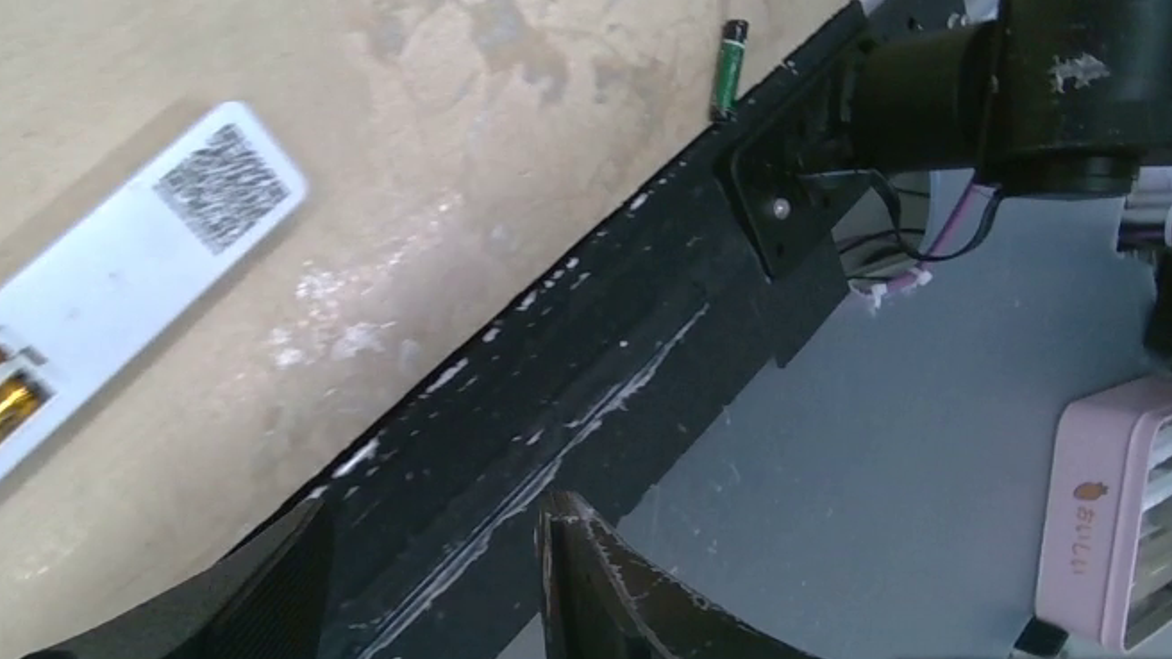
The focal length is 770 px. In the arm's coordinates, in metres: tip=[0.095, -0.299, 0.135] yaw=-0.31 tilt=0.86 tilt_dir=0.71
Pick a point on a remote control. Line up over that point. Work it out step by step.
Remote control: pixel (54, 308)
Spot straight below the gripper: (260, 406)
Offset right in the image ~ -0.059 m
Offset up in the image ~ 0.035 m
Image right, in the arm's axes = (cos(yaw), sin(yaw)) = (cos(-0.31), sin(-0.31)) = (0.952, -0.305)
Image up, in the arm's axes = (-sin(yaw), cos(yaw)) = (0.305, 0.952)
Move = offset right * image right + offset up * image up = -0.059 * (0.952, -0.305) + 0.035 * (0.305, 0.952) = (-0.045, 0.051) m
New position = tip + move = (0.095, -0.299) + (-0.045, 0.051) = (0.050, -0.248) m
Length of the move = sqrt((-0.045)**2 + 0.051**2) = 0.068 m
Lined up to begin with (within 0.02 m)? 0.068 >= 0.02, so no
